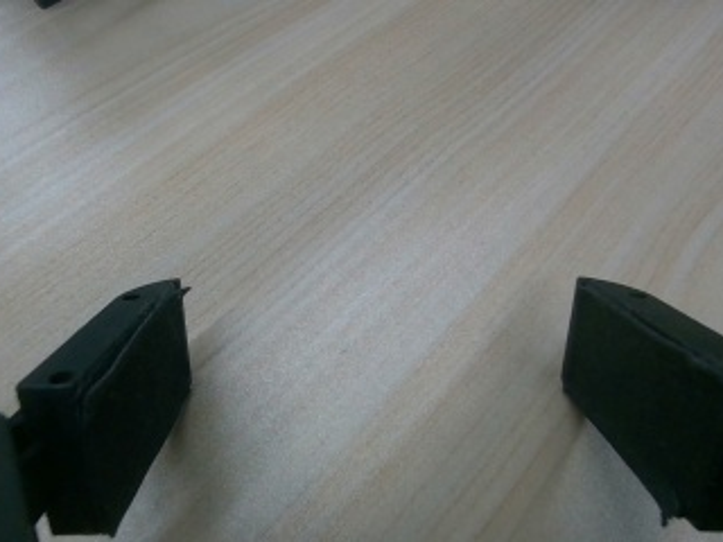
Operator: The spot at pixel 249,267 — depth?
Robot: Approx. 4.6 inches
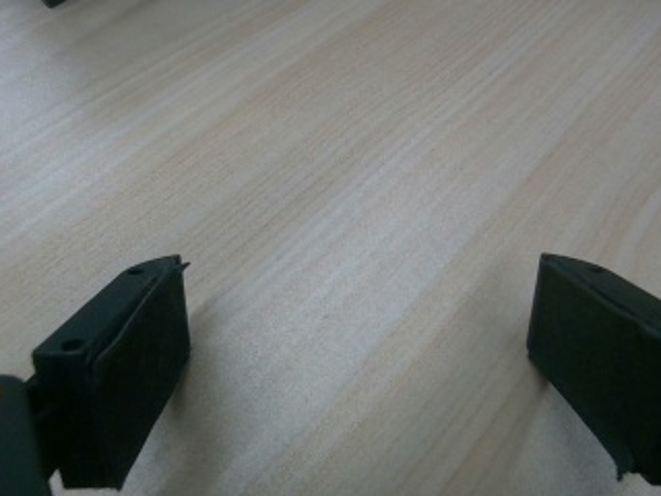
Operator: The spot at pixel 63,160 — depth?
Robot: Approx. 5.1 inches
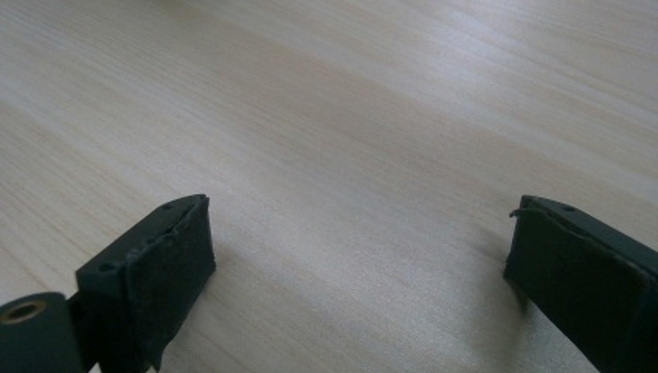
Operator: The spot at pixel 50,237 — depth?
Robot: Approx. 4.2 inches
